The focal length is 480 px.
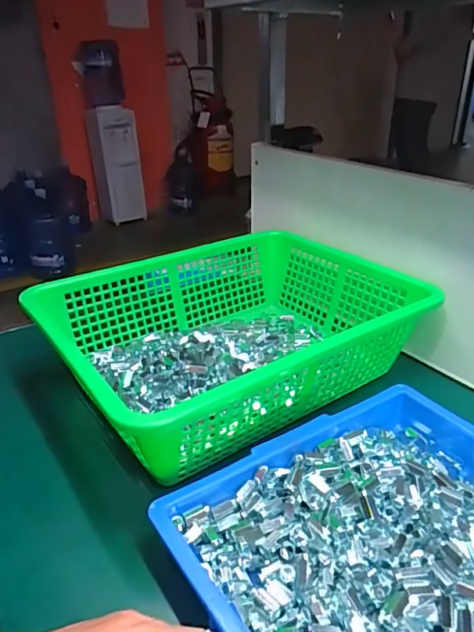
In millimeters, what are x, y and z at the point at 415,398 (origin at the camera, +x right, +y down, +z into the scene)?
(182, 84, 493)

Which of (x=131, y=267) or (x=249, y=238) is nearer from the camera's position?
(x=131, y=267)

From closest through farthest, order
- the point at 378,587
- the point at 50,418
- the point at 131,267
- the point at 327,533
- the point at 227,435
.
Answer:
the point at 378,587, the point at 327,533, the point at 227,435, the point at 50,418, the point at 131,267

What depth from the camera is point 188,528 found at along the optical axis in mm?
366

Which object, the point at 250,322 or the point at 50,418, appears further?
the point at 250,322

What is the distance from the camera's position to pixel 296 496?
39.8 cm

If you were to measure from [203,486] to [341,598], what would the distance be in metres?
0.127

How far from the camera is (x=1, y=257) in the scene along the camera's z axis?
8.526 ft

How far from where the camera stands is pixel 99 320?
0.609 metres

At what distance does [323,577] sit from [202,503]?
10.4 cm

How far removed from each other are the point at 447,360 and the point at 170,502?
0.391 metres

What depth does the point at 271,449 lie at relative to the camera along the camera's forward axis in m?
0.421

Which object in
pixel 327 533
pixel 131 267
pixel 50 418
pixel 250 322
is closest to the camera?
pixel 327 533

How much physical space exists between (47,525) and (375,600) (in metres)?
0.268

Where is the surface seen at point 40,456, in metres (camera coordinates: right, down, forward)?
(-0.196, 0.140, 0.481)

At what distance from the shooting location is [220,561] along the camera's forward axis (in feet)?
1.160

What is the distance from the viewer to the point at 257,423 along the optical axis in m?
0.457

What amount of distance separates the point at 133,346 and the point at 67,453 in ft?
0.545

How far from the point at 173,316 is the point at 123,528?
1.036 feet

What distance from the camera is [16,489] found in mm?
446

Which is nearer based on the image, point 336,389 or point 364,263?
point 336,389

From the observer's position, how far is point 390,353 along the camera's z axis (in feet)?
1.842

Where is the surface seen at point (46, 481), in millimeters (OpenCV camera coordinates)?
(-179, 155, 454)
